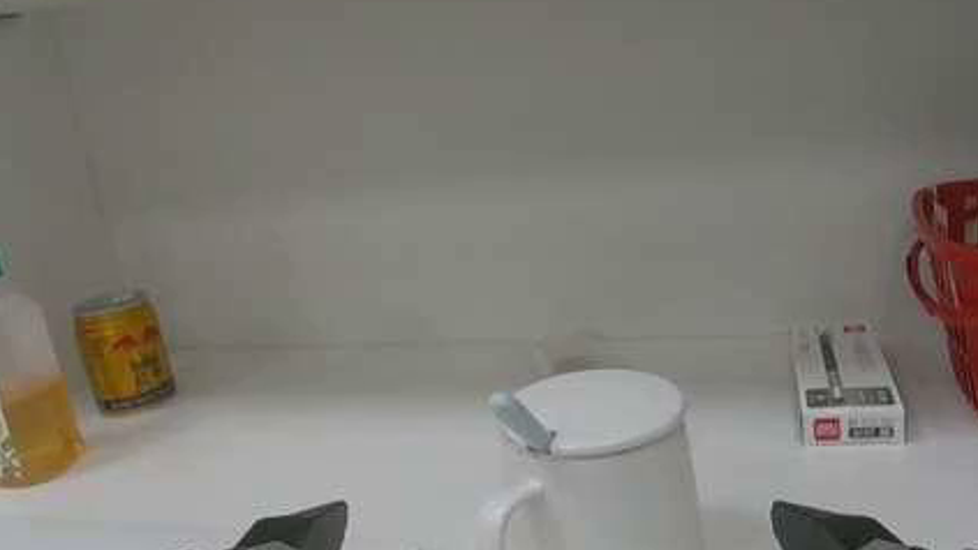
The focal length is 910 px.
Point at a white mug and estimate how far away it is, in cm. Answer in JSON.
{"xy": [599, 477], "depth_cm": 37.7}
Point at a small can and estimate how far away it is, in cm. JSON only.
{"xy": [119, 331], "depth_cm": 72.2}
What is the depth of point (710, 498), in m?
0.499
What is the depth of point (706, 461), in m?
0.538
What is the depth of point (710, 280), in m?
0.706
